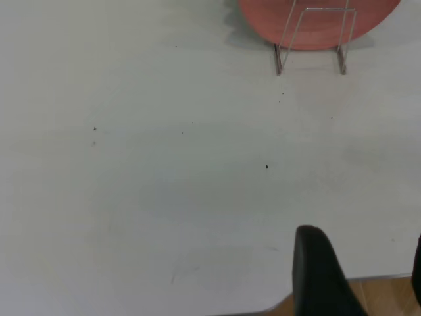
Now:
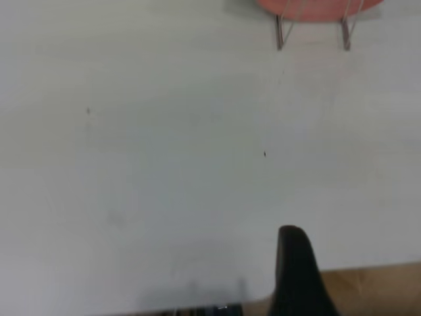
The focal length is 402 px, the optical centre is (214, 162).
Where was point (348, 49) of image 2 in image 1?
[344, 73]
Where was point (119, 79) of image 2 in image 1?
[128, 101]
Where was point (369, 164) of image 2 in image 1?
[372, 175]
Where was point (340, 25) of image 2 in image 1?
[335, 53]
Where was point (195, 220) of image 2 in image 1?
[199, 229]
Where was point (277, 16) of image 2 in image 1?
[275, 45]
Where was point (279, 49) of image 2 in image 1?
[278, 75]
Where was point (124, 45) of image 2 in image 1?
[134, 73]
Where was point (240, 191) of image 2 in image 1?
[244, 201]
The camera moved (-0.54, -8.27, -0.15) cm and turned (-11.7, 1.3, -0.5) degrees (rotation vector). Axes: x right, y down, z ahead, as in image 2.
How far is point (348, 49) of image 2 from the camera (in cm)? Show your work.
Match in image 1: (344, 73)
Lens distortion: small
Corrected for the turn = (344, 73) rotated by (11.7, -1.3, 0.5) degrees = (344, -16)
Shift in y = -16 - 49 = -65 px
Pixels from centre = -16 - 162 = -178 px
Depth = (focal length · move down - pixels from centre · move ahead) / shift = (402 · (-8.27) - (-178) · (-0.15)) / (-65) = (-3324.54 - 26.7) / (-65) = -3351.24 / (-65) = 51.6 cm
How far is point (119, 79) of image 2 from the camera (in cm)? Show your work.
Match in image 1: (128, 101)
Lens distortion: small
Corrected for the turn = (128, 101) rotated by (11.7, -1.3, 0.5) degrees = (114, 12)
Shift in y = 12 - 79 = -67 px
Pixels from centre = 12 - 162 = -150 px
Depth = (focal length · move down - pixels from centre · move ahead) / shift = (402 · (-8.27) - (-150) · (-0.15)) / (-67) = (-3324.54 - 22.5) / (-67) = -3347.04 / (-67) = 50.0 cm
